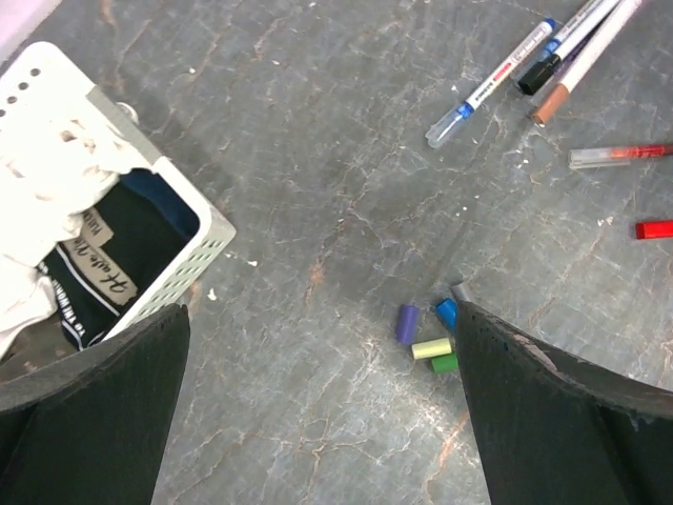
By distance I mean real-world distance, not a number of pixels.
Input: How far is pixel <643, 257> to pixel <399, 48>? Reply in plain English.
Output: The estimated distance from pixel <399, 48> to pixel <643, 257> is 25.7 centimetres.
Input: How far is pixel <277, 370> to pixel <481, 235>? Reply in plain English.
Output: The estimated distance from pixel <481, 235> to pixel <277, 370> is 20.6 centimetres.
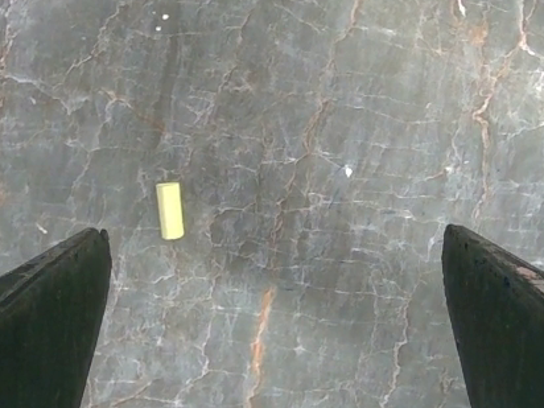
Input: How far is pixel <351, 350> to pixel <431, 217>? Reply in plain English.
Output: The estimated distance from pixel <431, 217> to pixel <351, 350> is 9.2 centimetres.
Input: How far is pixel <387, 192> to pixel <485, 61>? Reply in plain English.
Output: The estimated distance from pixel <485, 61> to pixel <387, 192> is 9.2 centimetres.
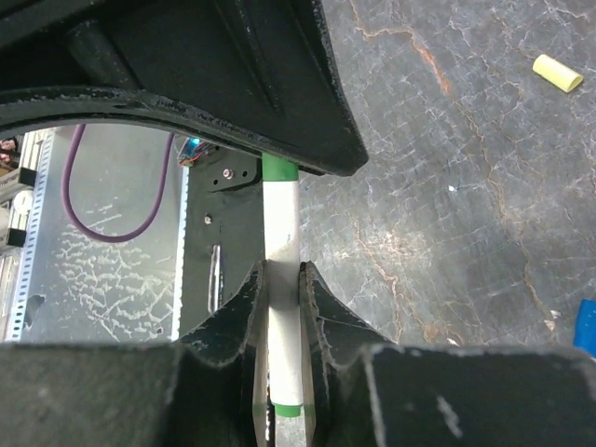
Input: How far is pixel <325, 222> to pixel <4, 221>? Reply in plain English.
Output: The estimated distance from pixel <4, 221> to pixel <325, 222> is 65.3 centimetres.
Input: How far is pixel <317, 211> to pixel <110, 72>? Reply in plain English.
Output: The estimated distance from pixel <110, 72> to pixel <317, 211> is 27.7 centimetres.
